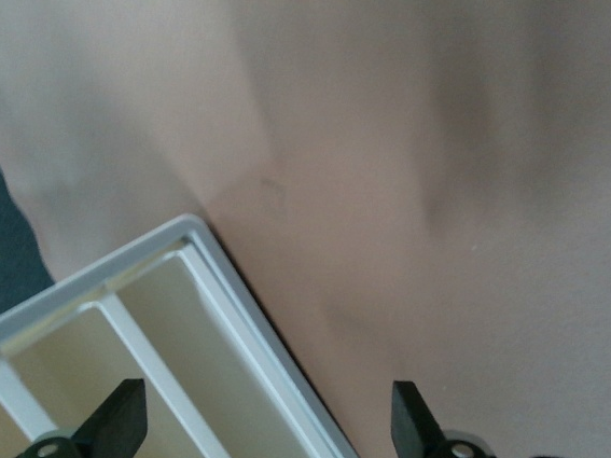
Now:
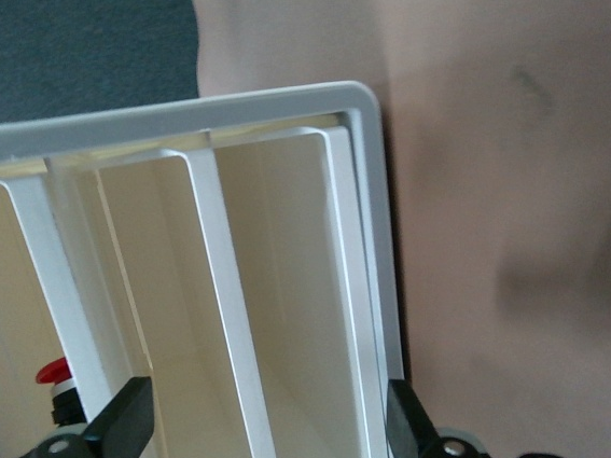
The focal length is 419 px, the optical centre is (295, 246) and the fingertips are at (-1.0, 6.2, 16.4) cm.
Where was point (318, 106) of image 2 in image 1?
[168, 237]
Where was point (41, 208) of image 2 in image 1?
[11, 379]
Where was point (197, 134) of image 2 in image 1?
[97, 288]
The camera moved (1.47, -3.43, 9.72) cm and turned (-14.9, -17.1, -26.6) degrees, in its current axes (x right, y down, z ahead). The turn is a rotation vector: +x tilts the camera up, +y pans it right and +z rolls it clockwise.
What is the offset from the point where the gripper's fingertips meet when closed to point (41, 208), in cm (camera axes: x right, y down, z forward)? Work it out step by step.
Same point in image 1: (11, 379)
Lens distortion: small
Corrected for the turn = (11, 379) rotated by (14.9, 17.1, 26.6) degrees = (165, 166)
Disparity in x = 165 - 41 = 124 px
Pixels from centre = 165 - 295 = -130 px
Depth = (focal length * move right - pixels from centre * move ahead) / disparity = (419 * 1.47 - (-130) * 9.72) / 124 = (615.93 - (-1263.6)) / 124 = 1879.53 / 124 = 15.2 cm
Right of the camera = (x - centre x) * depth / focal length = (41 - 295) * 15.2 / 419 = -9.2 cm
Down from the camera = (y - centre y) * depth / focal length = (208 - 246) * 15.2 / 419 = -1.4 cm
From the fingertips = (right, down, depth) - fingertips = (-9.2, -1.4, 15.2) - (-1.0, 6.2, 16.4) = (-8.2, -7.6, -1.2) cm
Between the fingers? no
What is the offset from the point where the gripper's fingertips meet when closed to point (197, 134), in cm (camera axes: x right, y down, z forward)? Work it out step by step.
Same point in image 1: (97, 288)
Lens distortion: small
Corrected for the turn = (97, 288) rotated by (14.9, 17.1, 26.6) degrees = (254, 122)
Disparity in x = 254 - 197 = 57 px
Pixels from centre = 254 - 295 = -41 px
Depth = (focal length * move right - pixels from centre * move ahead) / disparity = (419 * 1.47 - (-41) * 9.72) / 57 = (615.93 - (-398.52)) / 57 = 1014.45 / 57 = 17.8 cm
Right of the camera = (x - centre x) * depth / focal length = (197 - 295) * 17.8 / 419 = -4.2 cm
Down from the camera = (y - centre y) * depth / focal length = (134 - 246) * 17.8 / 419 = -4.8 cm
From the fingertips = (right, down, depth) - fingertips = (-4.2, -4.8, 17.8) - (-1.0, 6.2, 16.4) = (-3.2, -11.0, 1.4) cm
Between the fingers? no
